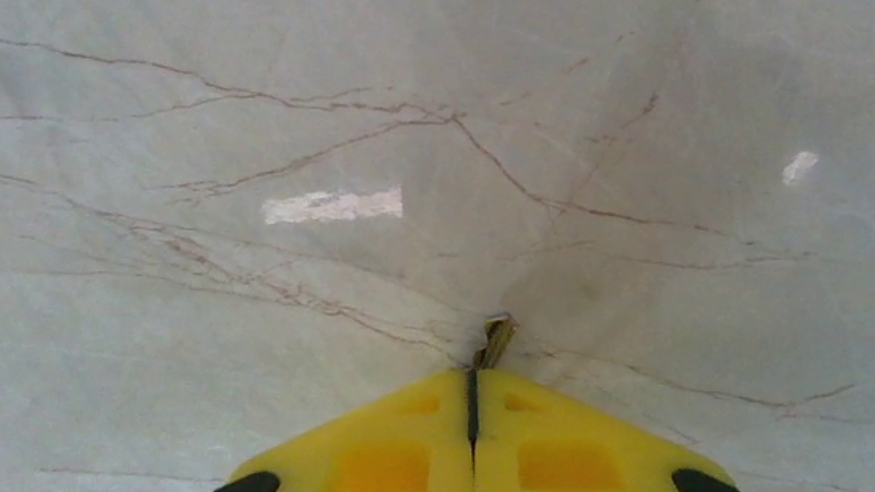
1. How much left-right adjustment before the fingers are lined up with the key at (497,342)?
From here, 0.004 m to the right.
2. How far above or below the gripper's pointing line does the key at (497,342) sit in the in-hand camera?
Estimate: 0.009 m up.
